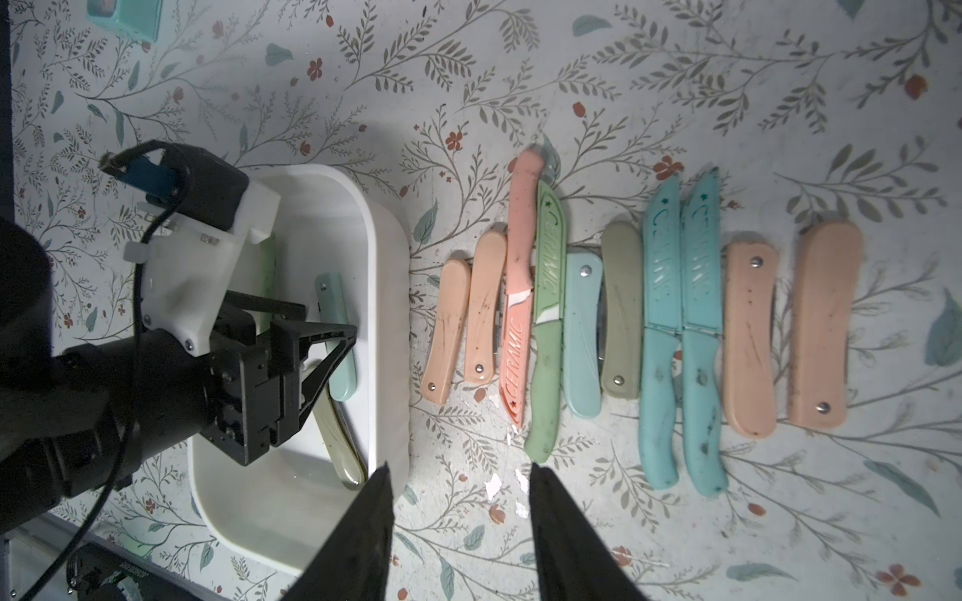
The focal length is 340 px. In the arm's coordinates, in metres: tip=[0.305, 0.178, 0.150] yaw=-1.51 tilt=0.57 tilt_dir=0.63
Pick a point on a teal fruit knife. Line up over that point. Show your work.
Teal fruit knife: at (582, 278)
Where the gripper would land: (535, 380)
Error right in the image ≈ 0.029 m
Error up in the image ≈ 0.062 m
Image right, in the arm's axes = (cos(yaw), sin(yaw)) = (cos(-1.51), sin(-1.51)) = (0.061, -0.998)
Image up, in the arm's axes = (-sin(yaw), cos(yaw)) = (0.998, 0.061)
Move = error right * image right + error up * image up = 0.029 * (0.061, -0.998) + 0.062 * (0.998, 0.061) = (0.064, -0.025) m
Goal = tip + move = (0.305, 0.178) + (0.064, -0.025) = (0.369, 0.153) m
Length of the move = sqrt(0.064^2 + (-0.025)^2) = 0.069 m
Lined up before moving (within 0.02 m)? 0.069 >= 0.02, so no
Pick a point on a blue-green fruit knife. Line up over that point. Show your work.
Blue-green fruit knife: at (699, 211)
Where the gripper would land: (535, 380)
Error right in the image ≈ 0.091 m
Error up in the image ≈ 0.097 m
Image right, in the arm's axes = (cos(yaw), sin(yaw)) = (cos(-1.51), sin(-1.51)) = (0.061, -0.998)
Image up, in the arm's axes = (-sin(yaw), cos(yaw)) = (0.998, 0.061)
Move = error right * image right + error up * image up = 0.091 * (0.061, -0.998) + 0.097 * (0.998, 0.061) = (0.102, -0.085) m
Goal = tip + move = (0.305, 0.178) + (0.102, -0.085) = (0.407, 0.093) m
Length of the move = sqrt(0.102^2 + (-0.085)^2) = 0.133 m
Lined up before moving (within 0.02 m)? 0.133 >= 0.02, so no
